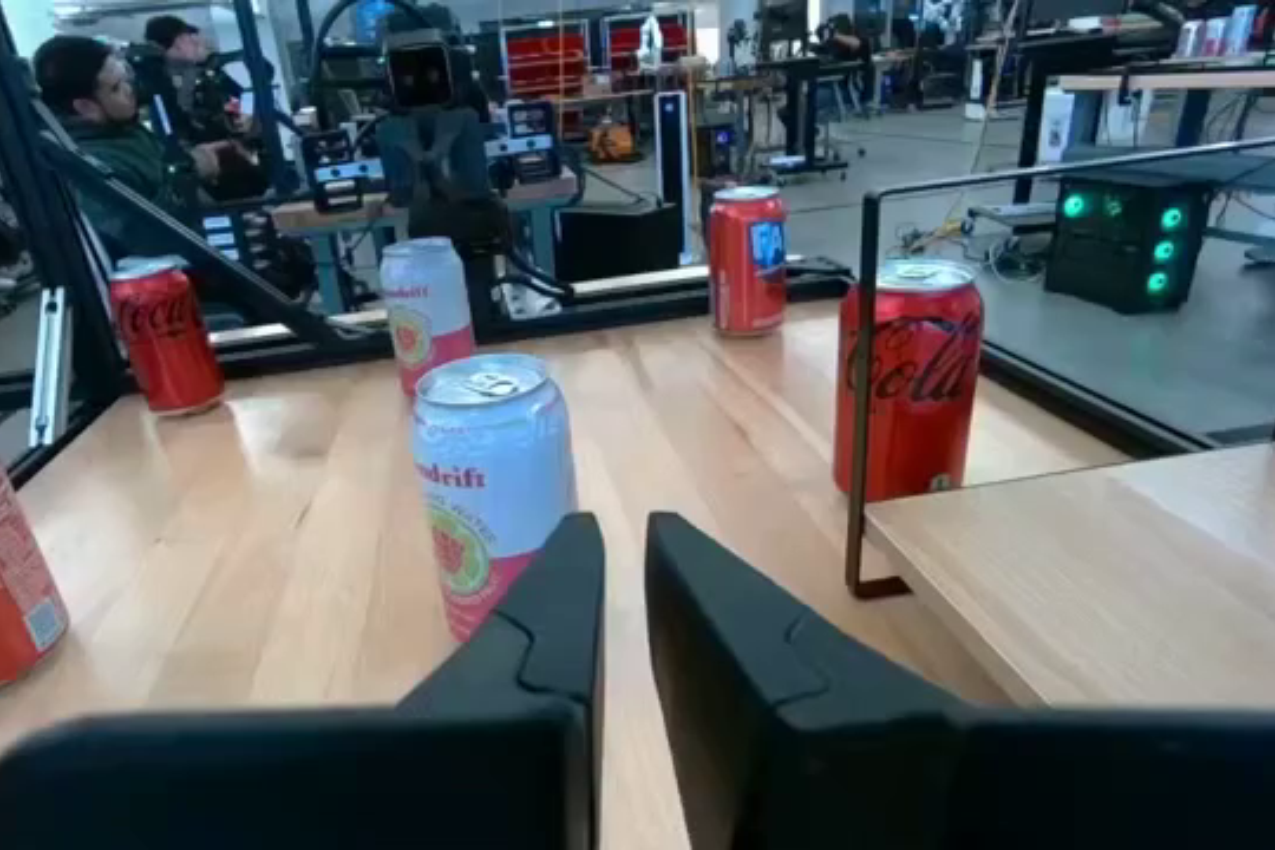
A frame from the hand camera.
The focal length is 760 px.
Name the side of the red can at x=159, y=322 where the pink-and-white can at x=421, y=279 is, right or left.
right
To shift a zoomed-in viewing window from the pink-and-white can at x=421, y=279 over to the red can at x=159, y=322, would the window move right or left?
left
